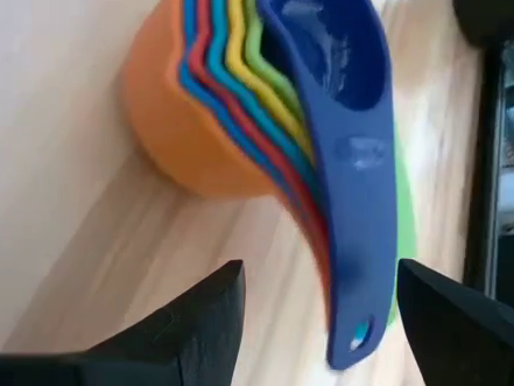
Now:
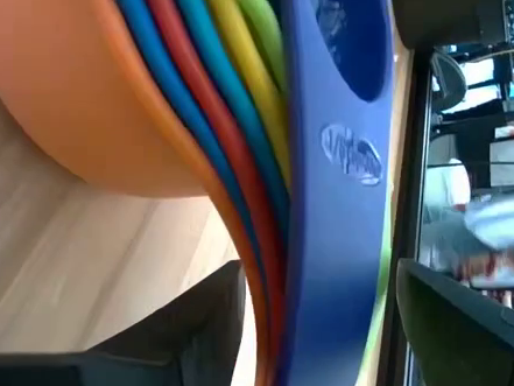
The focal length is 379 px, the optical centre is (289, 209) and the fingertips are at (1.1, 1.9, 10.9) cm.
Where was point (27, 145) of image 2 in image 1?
[159, 175]
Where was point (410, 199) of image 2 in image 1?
[484, 199]
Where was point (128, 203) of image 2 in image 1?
[224, 205]
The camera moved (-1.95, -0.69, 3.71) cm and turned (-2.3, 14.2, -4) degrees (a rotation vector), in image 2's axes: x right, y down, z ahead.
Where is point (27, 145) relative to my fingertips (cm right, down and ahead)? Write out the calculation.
Same point in image 1: (159, 175)
Lens distortion: small, but the shift is too small to rely on once the turn is undone
Depth by eye ≈ 9.0 cm
Right of the camera = (x − centre x) × depth ÷ focal length = (27 − 289) × 9.0 ÷ 379 = -6.2 cm
Down from the camera = (y − centre y) × depth ÷ focal length = (145 − 209) × 9.0 ÷ 379 = -1.5 cm
From the fingertips = (right, down, depth) − fingertips = (-6.2, -1.5, 9.0) − (1.1, 1.9, 10.9) = (-7.3, -3.4, -1.9) cm
If I closed now, would that point be between the fingertips? no
